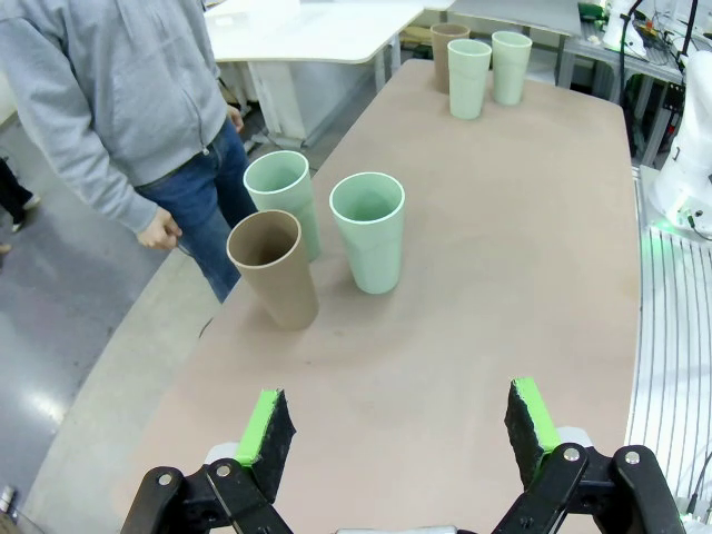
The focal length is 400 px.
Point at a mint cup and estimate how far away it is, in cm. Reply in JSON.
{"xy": [367, 203], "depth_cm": 51.8}
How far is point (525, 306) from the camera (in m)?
0.535
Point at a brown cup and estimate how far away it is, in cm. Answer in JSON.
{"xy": [265, 245], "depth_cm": 49.1}
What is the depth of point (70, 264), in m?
2.038
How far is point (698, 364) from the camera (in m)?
0.559
